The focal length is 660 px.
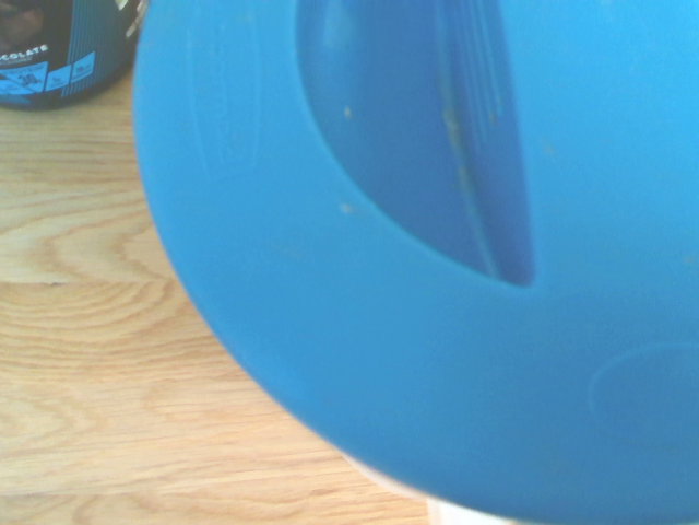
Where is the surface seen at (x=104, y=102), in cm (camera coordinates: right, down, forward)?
(-13.6, -8.5, 36.8)

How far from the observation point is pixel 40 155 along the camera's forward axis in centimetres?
35.8

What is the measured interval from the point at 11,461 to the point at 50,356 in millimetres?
50

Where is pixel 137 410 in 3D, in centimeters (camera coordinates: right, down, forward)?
(-10.1, 7.3, 31.7)

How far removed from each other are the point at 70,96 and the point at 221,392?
0.578ft

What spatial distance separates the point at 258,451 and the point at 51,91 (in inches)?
8.30

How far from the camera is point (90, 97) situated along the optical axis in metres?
0.366

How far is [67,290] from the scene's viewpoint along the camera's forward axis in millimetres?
335

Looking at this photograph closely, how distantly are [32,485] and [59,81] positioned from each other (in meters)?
0.197

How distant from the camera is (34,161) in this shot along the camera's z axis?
0.357 m

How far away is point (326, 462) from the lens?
0.311 meters

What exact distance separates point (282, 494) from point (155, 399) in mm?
75

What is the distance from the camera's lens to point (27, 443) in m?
0.312

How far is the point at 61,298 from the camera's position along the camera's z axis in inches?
13.13

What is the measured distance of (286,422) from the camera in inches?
12.45

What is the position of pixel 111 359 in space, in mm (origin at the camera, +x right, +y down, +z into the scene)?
(-116, 50, 324)

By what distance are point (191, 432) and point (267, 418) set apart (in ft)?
0.117

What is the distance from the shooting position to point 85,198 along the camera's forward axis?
13.81 inches
